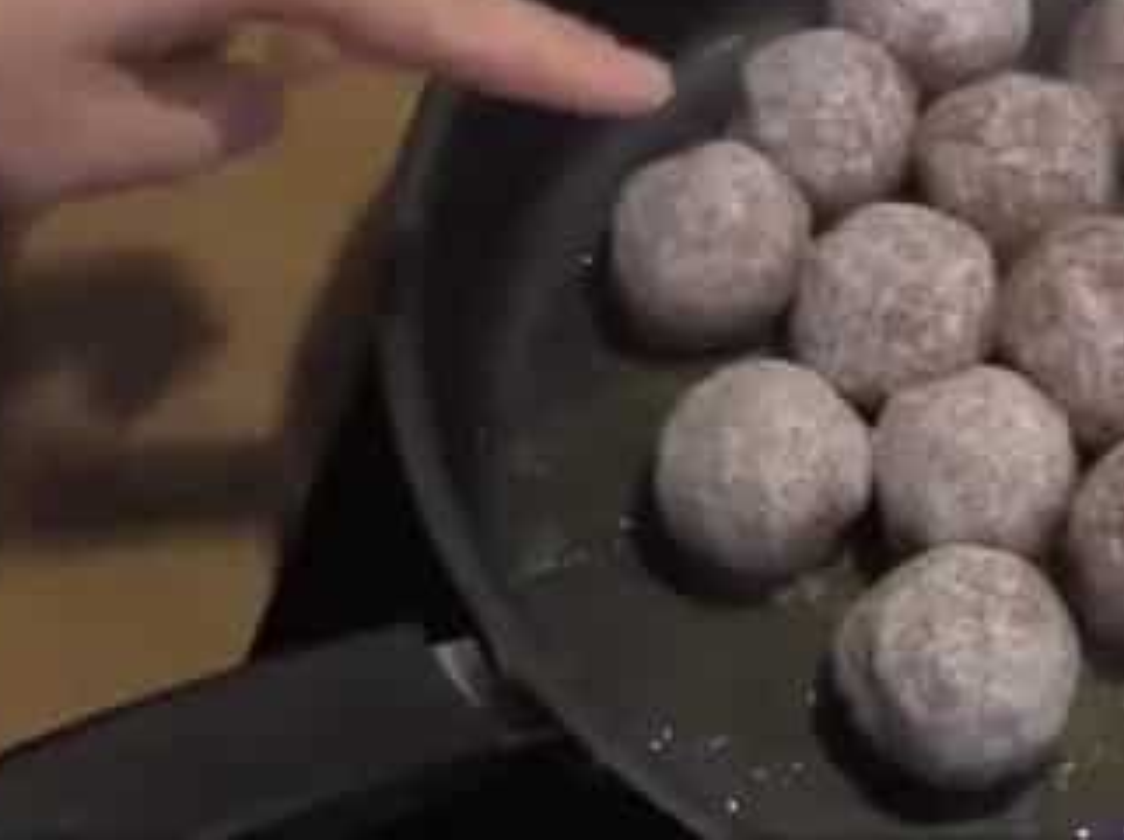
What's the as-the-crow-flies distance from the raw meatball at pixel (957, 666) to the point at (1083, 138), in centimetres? The Euclidean distance from the raw meatball at pixel (957, 666) to the point at (1083, 138) measures 13.5 centimetres.
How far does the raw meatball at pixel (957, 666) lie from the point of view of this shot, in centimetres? From the viewpoint of this photo, the raw meatball at pixel (957, 666) is 76.1 centimetres away.
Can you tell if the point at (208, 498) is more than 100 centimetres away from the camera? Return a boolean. False
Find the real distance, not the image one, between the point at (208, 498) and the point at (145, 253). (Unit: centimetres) The straight-line distance between the point at (208, 498) and the point at (145, 253) is 6.1 centimetres.
